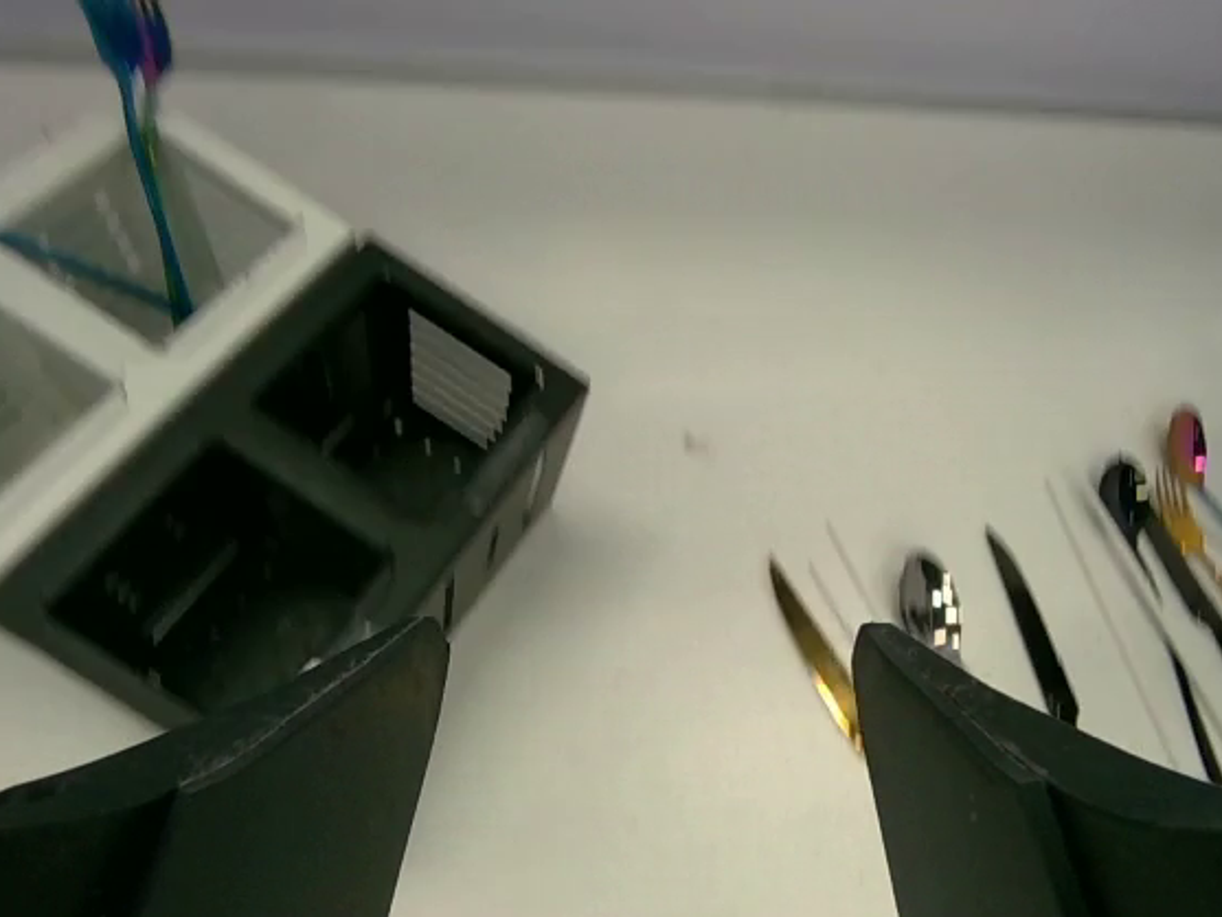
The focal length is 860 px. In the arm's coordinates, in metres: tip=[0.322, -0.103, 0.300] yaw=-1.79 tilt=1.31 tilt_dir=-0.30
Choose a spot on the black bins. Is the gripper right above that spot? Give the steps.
Black bins: at (534, 417)
Spot straight below the gripper: (503, 812)
Error right in the picture ≈ -0.011 m, after correcting for the viewing angle (in raw pixels, the point is right of the landing spot)
Error up in the picture ≈ 0.130 m
Picture right, in the arm's axes = (cos(yaw), sin(yaw)) = (cos(-1.79), sin(-1.79)) = (-0.217, -0.976)
Picture up, in the arm's axes = (-sin(yaw), cos(yaw)) = (0.976, -0.217)
Move = error right × picture right + error up × picture up = -0.011 × (-0.217, -0.976) + 0.130 × (0.976, -0.217) = (0.129, -0.017) m
Goal = tip + move = (0.322, -0.103) + (0.129, -0.017) = (0.451, -0.120) m
Distance to move = √(0.129² + (-0.017)²) = 0.130 m
Lined up (within 0.02 m)? 0.130 ≥ 0.02, so no
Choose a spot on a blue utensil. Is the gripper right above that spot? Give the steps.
Blue utensil: at (152, 189)
Spot straight below the gripper: (503, 812)
Error right in the picture ≈ -0.164 m
Error up in the picture ≈ 0.212 m
Picture right, in the arm's axes = (cos(yaw), sin(yaw)) = (cos(-1.79), sin(-1.79)) = (-0.217, -0.976)
Picture up, in the arm's axes = (-sin(yaw), cos(yaw)) = (0.976, -0.217)
Move = error right × picture right + error up × picture up = -0.164 × (-0.217, -0.976) + 0.212 × (0.976, -0.217) = (0.242, 0.114) m
Goal = tip + move = (0.322, -0.103) + (0.242, 0.114) = (0.564, 0.011) m
Distance to move = √(0.242² + 0.114²) = 0.268 m
Lined up (within 0.02 m)? 0.268 ≥ 0.02, so no
